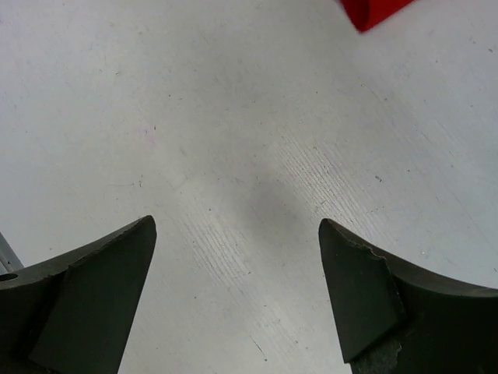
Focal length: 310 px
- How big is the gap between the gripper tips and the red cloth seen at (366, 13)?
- I'd put it at 23.3 cm.
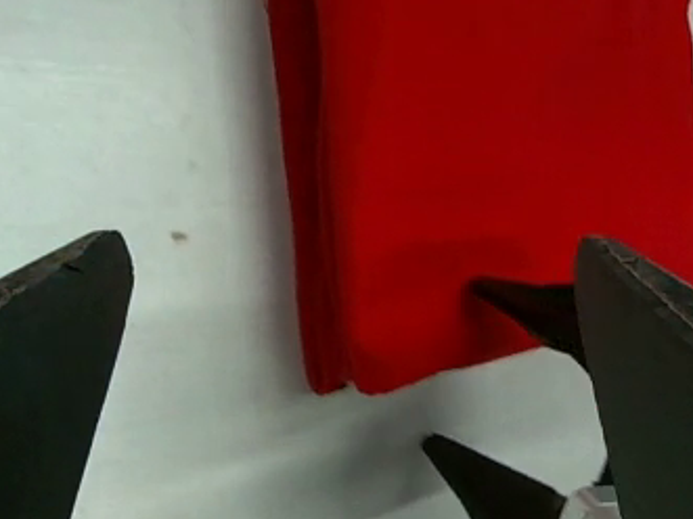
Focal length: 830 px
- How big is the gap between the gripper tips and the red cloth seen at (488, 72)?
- I'd put it at 28.0 cm.
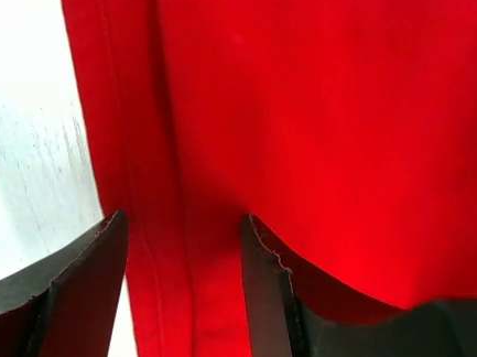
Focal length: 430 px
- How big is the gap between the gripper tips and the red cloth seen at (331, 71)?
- I'd put it at 7.1 cm.
